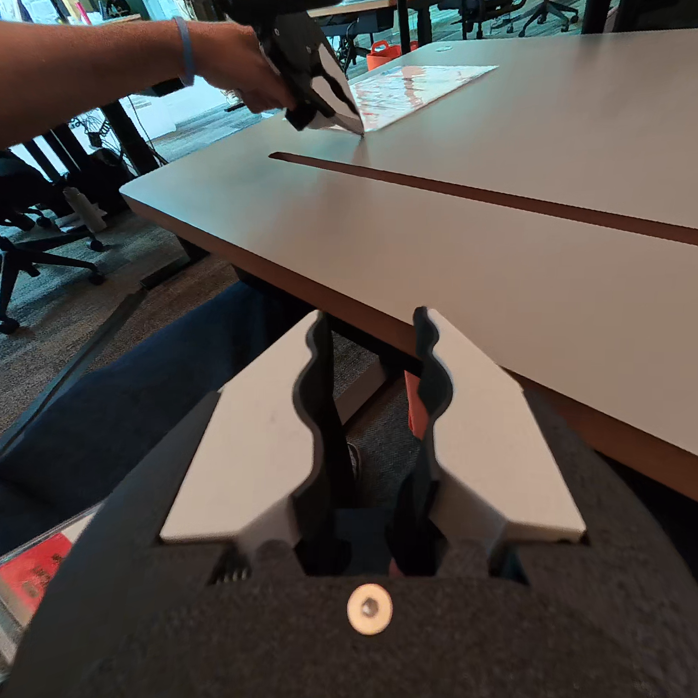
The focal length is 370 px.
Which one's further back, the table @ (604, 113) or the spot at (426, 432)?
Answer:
the table @ (604, 113)
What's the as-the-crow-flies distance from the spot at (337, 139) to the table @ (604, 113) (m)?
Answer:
0.321 meters
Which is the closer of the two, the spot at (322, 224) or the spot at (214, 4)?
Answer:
the spot at (322, 224)
